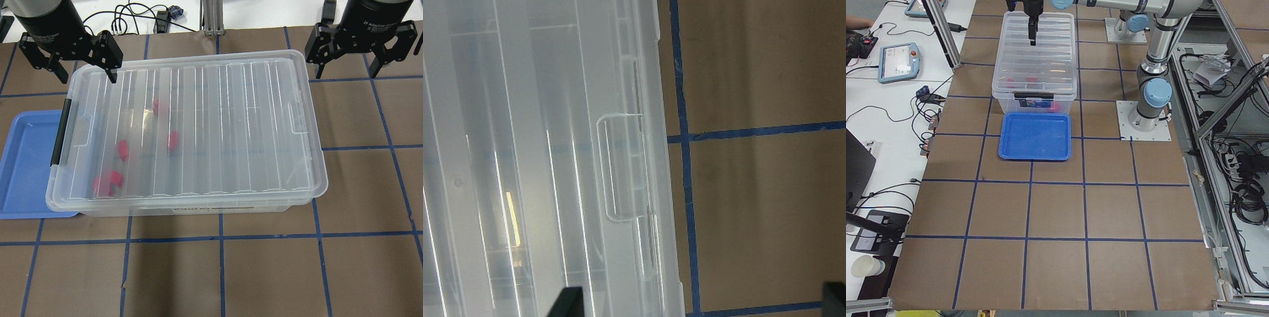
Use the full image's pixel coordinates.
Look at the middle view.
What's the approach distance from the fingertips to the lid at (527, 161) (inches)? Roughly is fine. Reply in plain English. The along-axis distance from the fingertips to the lid at (527, 161) works out to 12 in.
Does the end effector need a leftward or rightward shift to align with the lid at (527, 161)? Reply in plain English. The side of the gripper that the lid at (527, 161) is on is the left.
